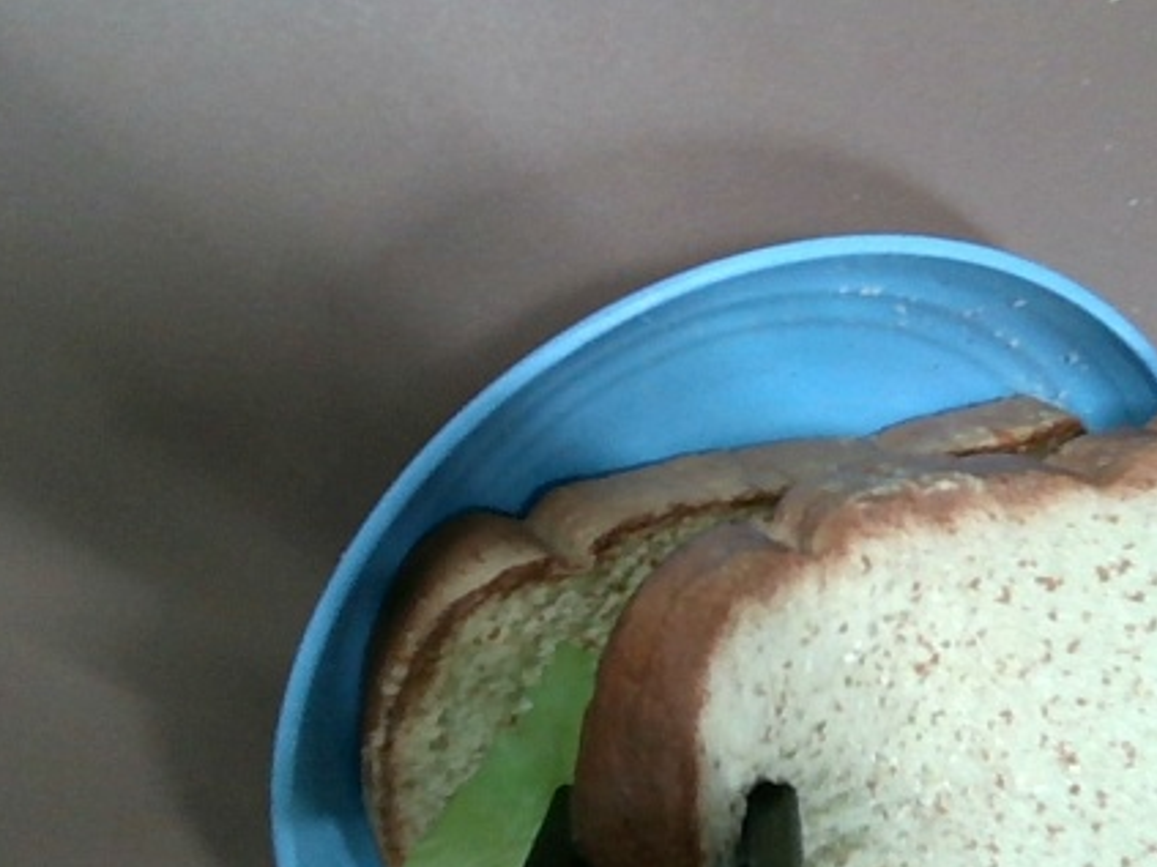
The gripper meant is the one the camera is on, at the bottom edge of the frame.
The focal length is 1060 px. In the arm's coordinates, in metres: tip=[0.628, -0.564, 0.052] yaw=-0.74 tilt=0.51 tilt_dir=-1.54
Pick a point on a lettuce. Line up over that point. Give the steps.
Lettuce: at (477, 843)
Where the gripper would land: (581, 641)
Gap right in the image ≈ -0.029 m
Gap up in the image ≈ 0.003 m
Image right, in the arm's axes = (cos(yaw), sin(yaw)) = (cos(-0.74), sin(-0.74)) = (0.738, -0.674)
Image up, in the arm's axes = (-sin(yaw), cos(yaw)) = (0.674, 0.738)
Move = gap right × image right + gap up × image up = -0.029 × (0.738, -0.674) + 0.003 × (0.674, 0.738) = (-0.019, 0.022) m
New position = tip + move = (0.628, -0.564) + (-0.019, 0.022) = (0.609, -0.542) m
Length of the move = √((-0.019)² + 0.022²) = 0.029 m
Lined up before moving (within 0.02 m)? 0.029 ≥ 0.02, so no
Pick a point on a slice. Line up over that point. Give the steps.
Slice: at (983, 655)
Where the gripper would land: (581, 641)
Gap right in the image ≈ 0.051 m
Gap up in the image ≈ 0.024 m
Image right, in the arm's axes = (cos(yaw), sin(yaw)) = (cos(-0.74), sin(-0.74)) = (0.738, -0.674)
Image up, in the arm's axes = (-sin(yaw), cos(yaw)) = (0.674, 0.738)
Move = gap right × image right + gap up × image up = 0.051 × (0.738, -0.674) + 0.024 × (0.674, 0.738) = (0.054, -0.017) m
New position = tip + move = (0.628, -0.564) + (0.054, -0.017) = (0.682, -0.581) m
Length of the move = √(0.054² + (-0.017)²) = 0.057 m
Lined up before moving (within 0.02 m)? 0.057 ≥ 0.02, so no
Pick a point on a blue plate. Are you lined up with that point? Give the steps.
Blue plate: at (819, 337)
Where the gripper would land: (581, 641)
Gap right in the image ≈ 0.049 m
Gap up in the image ≈ 0.059 m
Image right, in the arm's axes = (cos(yaw), sin(yaw)) = (cos(-0.74), sin(-0.74)) = (0.738, -0.674)
Image up, in the arm's axes = (-sin(yaw), cos(yaw)) = (0.674, 0.738)
Move = gap right × image right + gap up × image up = 0.049 × (0.738, -0.674) + 0.059 × (0.674, 0.738) = (0.076, 0.011) m
New position = tip + move = (0.628, -0.564) + (0.076, 0.011) = (0.704, -0.553) m
Length of the move = √(0.076² + 0.011²) = 0.077 m
Lined up (within 0.02 m)? 0.077 ≥ 0.02, so no
